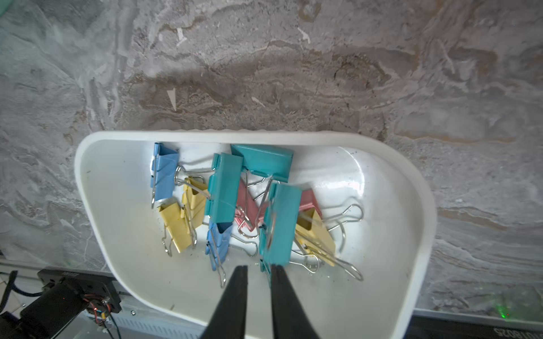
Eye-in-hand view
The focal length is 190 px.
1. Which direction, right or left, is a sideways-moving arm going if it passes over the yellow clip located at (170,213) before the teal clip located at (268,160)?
right
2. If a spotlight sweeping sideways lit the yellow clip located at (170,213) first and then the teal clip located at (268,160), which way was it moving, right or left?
right
